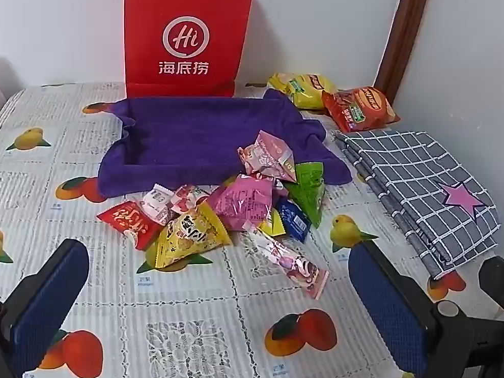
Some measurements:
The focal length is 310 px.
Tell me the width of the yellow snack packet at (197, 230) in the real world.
4.8 cm.
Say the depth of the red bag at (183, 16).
51.4 cm.
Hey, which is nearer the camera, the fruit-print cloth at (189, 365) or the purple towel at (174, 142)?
The fruit-print cloth.
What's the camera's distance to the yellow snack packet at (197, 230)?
33.8 cm.
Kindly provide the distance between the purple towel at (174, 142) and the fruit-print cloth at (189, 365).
36.1 cm.
